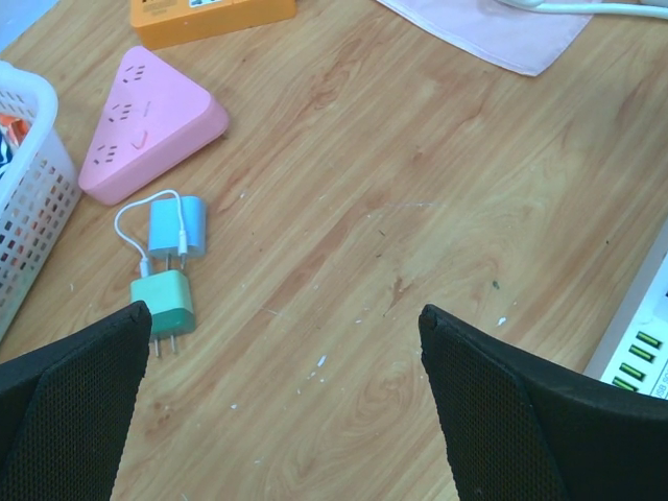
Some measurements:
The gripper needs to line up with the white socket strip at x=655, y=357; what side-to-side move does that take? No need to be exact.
Right: 8 inches.
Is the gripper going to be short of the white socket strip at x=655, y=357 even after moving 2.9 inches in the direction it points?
No.
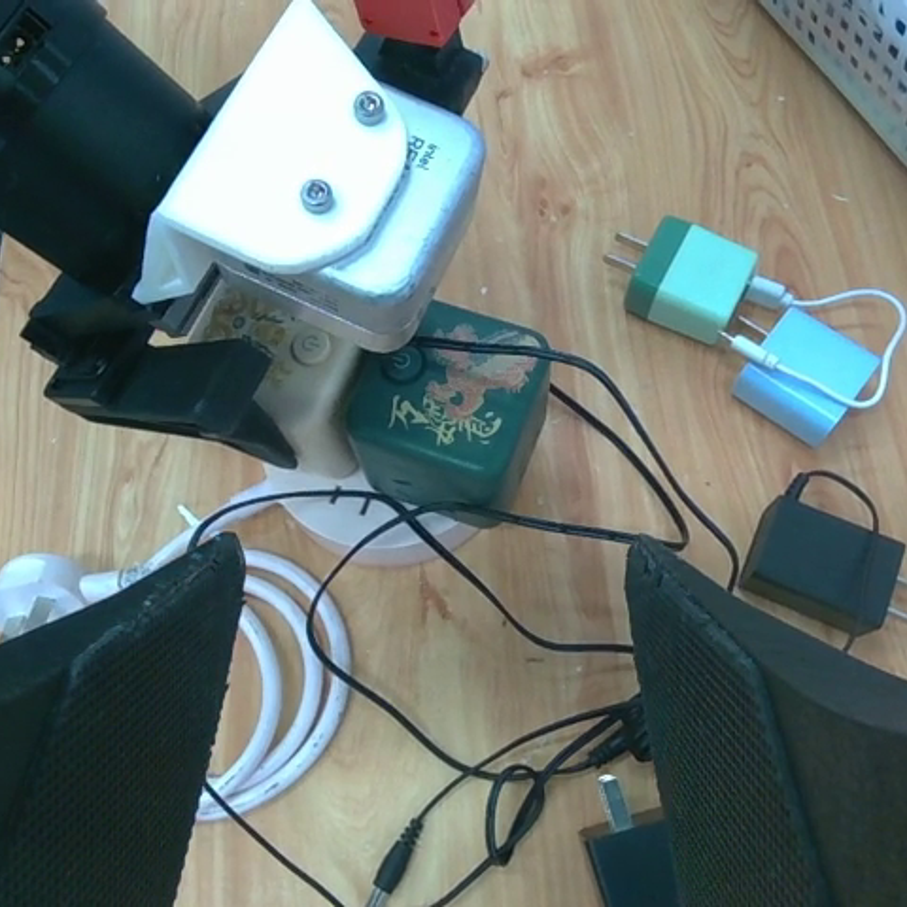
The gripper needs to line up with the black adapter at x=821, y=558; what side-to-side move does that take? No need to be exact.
Right: 5 inches.
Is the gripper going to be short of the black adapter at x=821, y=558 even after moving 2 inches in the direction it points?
Yes.
